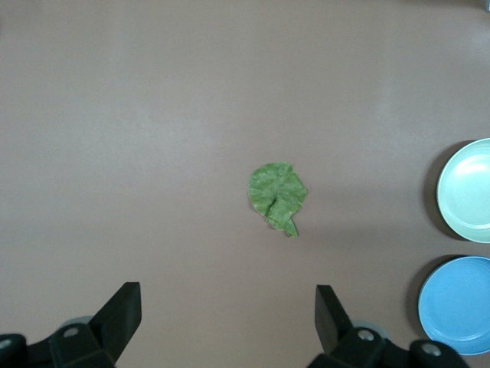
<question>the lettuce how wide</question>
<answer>approx. 11 centimeters</answer>
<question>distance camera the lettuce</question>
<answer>approx. 57 centimeters</answer>
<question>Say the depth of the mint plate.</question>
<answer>approx. 57 centimeters</answer>
